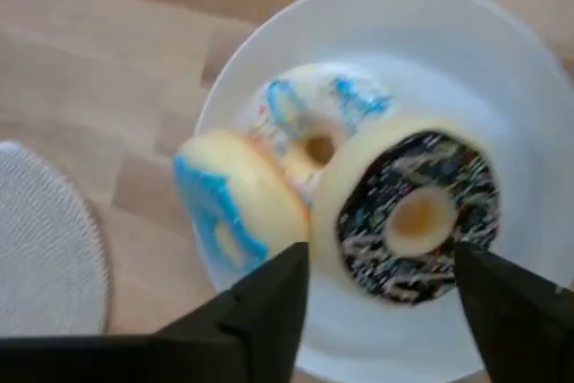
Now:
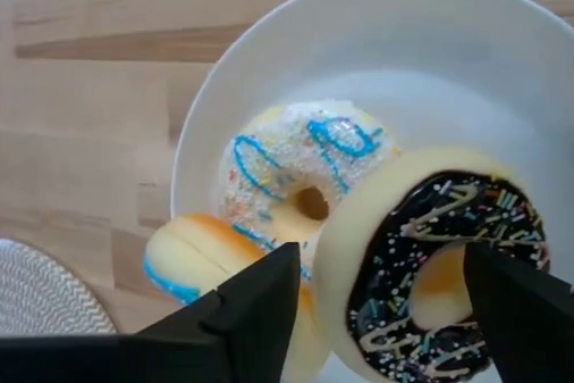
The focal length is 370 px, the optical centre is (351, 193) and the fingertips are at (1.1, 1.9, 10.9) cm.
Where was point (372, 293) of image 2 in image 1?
[363, 203]
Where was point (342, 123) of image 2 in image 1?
[363, 84]
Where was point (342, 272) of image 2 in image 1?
[343, 184]
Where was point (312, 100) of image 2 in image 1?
[339, 63]
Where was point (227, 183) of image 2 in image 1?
[255, 115]
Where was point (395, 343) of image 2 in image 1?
[368, 252]
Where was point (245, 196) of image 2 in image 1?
[268, 128]
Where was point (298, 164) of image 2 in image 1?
[320, 110]
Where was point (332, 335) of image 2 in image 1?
[322, 234]
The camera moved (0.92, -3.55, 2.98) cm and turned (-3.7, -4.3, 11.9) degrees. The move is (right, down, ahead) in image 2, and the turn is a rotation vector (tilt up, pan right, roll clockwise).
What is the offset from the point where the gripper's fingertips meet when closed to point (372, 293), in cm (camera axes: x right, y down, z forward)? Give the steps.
In image 1: (363, 203)
Lens distortion: small
Corrected for the turn = (363, 203) rotated by (3.7, 4.3, -11.9) degrees = (390, 174)
Disparity in y = 174 − 293 = -119 px
Pixels from centre = 174 − 193 = -19 px
Depth = (focal length × move down − pixels from centre × move ahead) ÷ disparity = (370 × (-3.55) − (-19) × 2.98) ÷ (-119) = (-1313.5 − (-56.62)) ÷ (-119) = -1256.88 ÷ (-119) = 10.6 cm
Right of the camera = (x − centre x) × depth ÷ focal length = (372 − 351) × 10.6 ÷ 370 = 0.6 cm
Down from the camera = (y − centre y) × depth ÷ focal length = (293 − 193) × 10.6 ÷ 370 = 2.9 cm
From the fingertips = (right, down, depth) − fingertips = (0.6, 2.9, 10.6) − (1.1, 1.9, 10.9) = (-0.5, 1.0, -0.3) cm
Between the fingers? yes
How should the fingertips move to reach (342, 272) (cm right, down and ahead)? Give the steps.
In image 1: (343, 184)
Lens distortion: small
Corrected for the turn = (343, 184) rotated by (3.7, 4.3, -11.9) degrees = (366, 159)
Disparity in y = 159 − 272 = -113 px
Pixels from centre = 159 − 193 = -34 px
Depth = (focal length × move down − pixels from centre × move ahead) ÷ disparity = (370 × (-3.55) − (-34) × 2.98) ÷ (-113) = (-1313.5 − (-101.32)) ÷ (-113) = -1212.18 ÷ (-113) = 10.7 cm
Right of the camera = (x − centre x) × depth ÷ focal length = (342 − 351) × 10.7 ÷ 370 = -0.3 cm
Down from the camera = (y − centre y) × depth ÷ focal length = (272 − 193) × 10.7 ÷ 370 = 2.3 cm
From the fingertips = (right, down, depth) − fingertips = (-0.3, 2.3, 10.7) − (1.1, 1.9, 10.9) = (-1.4, 0.4, -0.2) cm
Between the fingers? yes
